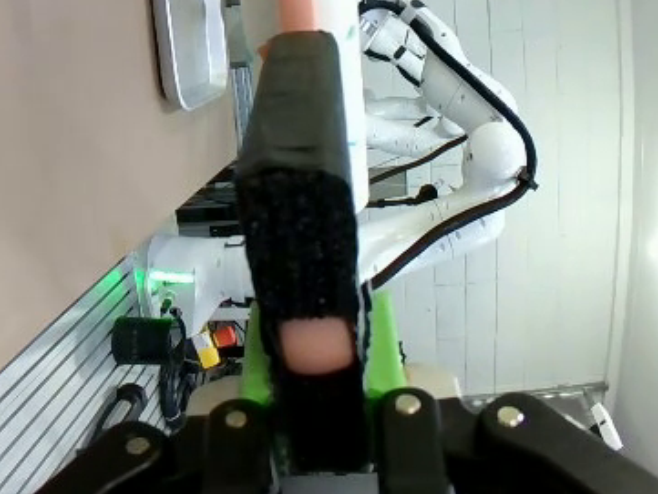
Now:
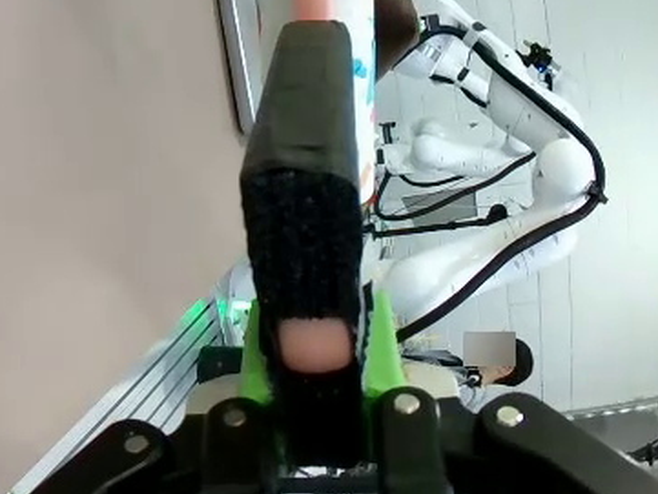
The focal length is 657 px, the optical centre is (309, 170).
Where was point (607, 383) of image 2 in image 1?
[531, 369]
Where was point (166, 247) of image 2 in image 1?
[76, 214]
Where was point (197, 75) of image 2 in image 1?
[120, 36]
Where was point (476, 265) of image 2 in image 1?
[401, 245]
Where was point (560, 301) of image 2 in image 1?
[487, 285]
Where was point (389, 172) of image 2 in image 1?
hidden
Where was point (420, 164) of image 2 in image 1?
hidden
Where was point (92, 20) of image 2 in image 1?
out of view
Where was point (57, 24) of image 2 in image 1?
out of view
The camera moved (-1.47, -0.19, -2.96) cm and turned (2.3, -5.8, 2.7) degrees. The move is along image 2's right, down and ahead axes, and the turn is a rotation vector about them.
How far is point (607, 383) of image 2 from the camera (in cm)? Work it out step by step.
Same point in image 1: (531, 369)
Lens distortion: too large to triangulate
Depth by eye ~ 411.9 cm
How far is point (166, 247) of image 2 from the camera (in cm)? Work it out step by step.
Same point in image 1: (76, 214)
Lens distortion: too large to triangulate
Depth by eye ~ 66.0 cm
